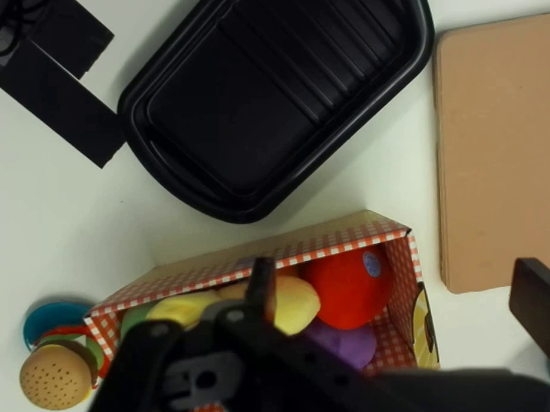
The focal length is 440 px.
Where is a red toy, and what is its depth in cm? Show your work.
Pixel: (349, 276)
Edges: (319, 298), (391, 279)
Size in the image = sqrt((391 - 319)^2 + (298 - 279)^2) = 74 px
Physical size: about 6.5 cm
Distance from the camera = focal length * physical size / size in the image = 440 * 6.5 / 74 = 38.6 cm
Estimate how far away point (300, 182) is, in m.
0.383
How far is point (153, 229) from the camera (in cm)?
42.3
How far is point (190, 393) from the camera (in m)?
0.113
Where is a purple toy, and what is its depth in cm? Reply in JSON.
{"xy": [351, 343], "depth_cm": 39.8}
